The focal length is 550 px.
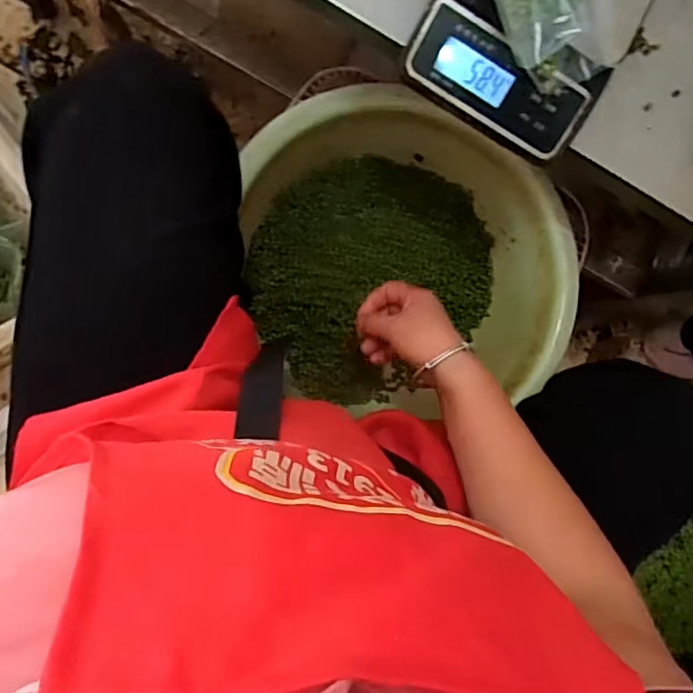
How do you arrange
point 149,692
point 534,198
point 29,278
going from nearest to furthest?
point 149,692 → point 29,278 → point 534,198

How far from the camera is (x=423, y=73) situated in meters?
0.437

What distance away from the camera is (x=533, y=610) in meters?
0.226

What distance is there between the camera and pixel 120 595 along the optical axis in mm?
174

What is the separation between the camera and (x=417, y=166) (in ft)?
2.166

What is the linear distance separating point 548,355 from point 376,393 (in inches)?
8.10

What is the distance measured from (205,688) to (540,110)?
448 millimetres

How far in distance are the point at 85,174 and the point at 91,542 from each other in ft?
0.948

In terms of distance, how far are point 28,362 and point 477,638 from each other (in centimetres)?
37.0

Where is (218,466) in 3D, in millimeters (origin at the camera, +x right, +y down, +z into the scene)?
(-57, 54, 249)

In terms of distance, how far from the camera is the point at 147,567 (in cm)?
18.6

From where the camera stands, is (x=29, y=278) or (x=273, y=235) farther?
(x=273, y=235)

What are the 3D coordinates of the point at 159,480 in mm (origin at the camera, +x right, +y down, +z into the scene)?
(-76, 54, 225)

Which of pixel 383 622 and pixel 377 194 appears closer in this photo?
pixel 383 622

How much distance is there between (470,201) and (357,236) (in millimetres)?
155

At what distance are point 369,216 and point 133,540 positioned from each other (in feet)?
1.627

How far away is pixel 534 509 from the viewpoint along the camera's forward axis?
1.277 feet

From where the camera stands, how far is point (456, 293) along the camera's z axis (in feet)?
2.237

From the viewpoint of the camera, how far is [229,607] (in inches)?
7.21

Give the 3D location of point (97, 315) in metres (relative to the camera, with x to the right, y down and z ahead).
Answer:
(-0.185, -0.023, 0.411)

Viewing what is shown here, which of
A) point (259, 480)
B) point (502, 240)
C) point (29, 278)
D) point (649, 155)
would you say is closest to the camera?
point (259, 480)

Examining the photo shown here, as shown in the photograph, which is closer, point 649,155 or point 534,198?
point 649,155

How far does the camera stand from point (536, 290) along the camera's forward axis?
620 millimetres
